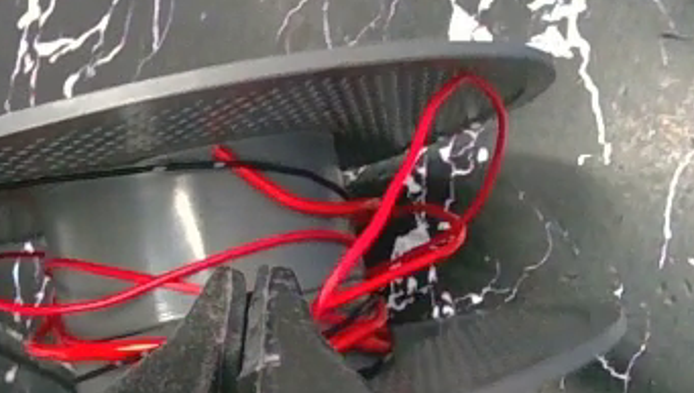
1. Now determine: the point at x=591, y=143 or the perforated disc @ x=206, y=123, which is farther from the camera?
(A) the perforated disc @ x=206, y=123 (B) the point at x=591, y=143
B
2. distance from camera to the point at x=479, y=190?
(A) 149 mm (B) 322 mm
B
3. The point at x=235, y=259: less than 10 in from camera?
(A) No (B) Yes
B
